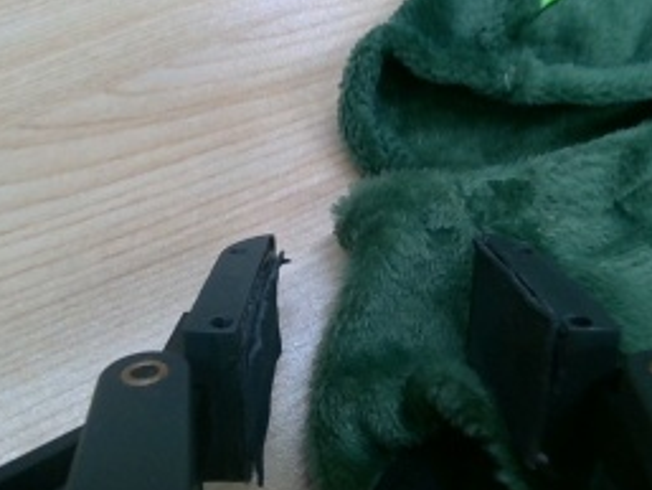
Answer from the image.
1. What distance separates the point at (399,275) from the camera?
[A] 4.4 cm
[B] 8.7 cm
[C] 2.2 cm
B
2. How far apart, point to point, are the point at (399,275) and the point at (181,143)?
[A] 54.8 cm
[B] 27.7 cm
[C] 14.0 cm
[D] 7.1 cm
D
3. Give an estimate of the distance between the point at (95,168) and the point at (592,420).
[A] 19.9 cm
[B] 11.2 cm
B
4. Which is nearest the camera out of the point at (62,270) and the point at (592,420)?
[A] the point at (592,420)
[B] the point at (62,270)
A
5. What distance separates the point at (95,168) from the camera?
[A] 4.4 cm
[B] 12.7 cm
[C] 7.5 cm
B
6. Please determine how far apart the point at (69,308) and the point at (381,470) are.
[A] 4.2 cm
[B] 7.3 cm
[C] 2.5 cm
B
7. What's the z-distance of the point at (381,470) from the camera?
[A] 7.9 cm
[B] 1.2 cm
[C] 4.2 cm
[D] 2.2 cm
A
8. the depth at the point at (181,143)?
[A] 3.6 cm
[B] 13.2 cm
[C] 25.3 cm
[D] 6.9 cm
B
